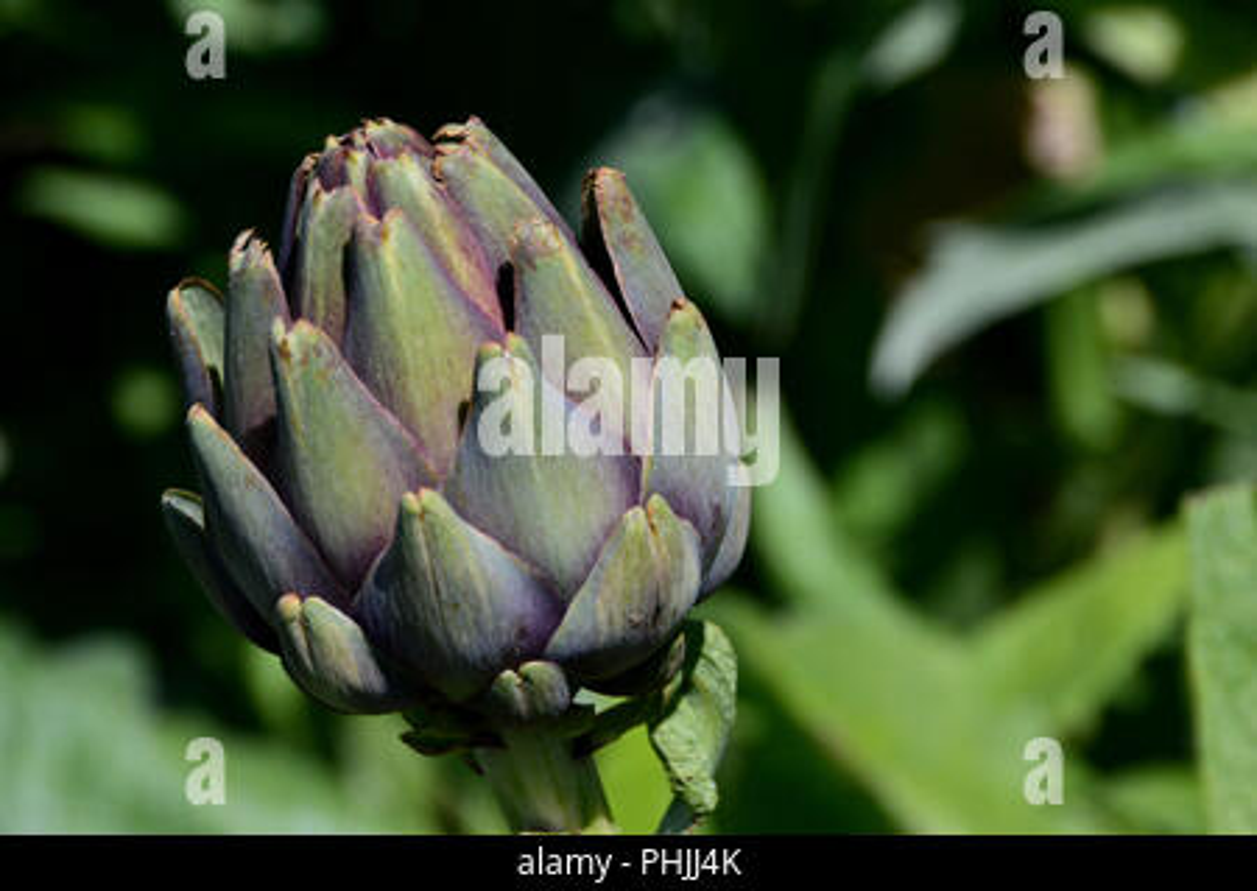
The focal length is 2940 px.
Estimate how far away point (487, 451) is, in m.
0.464
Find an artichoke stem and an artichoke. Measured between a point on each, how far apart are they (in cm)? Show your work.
Artichoke stem: pixel (546, 783), depth ≈ 50.5 cm
Artichoke: pixel (409, 459), depth ≈ 46.8 cm
Difference in the image plane ≈ 6.0 cm
Depth difference = 50.5 - 46.8 = 3.7 cm
Total distance = √(difference in the image plane² + depth difference²) = √(6.0² + 3.7²) = 7.0 cm
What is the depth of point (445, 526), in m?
0.463
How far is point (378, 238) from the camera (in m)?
0.464
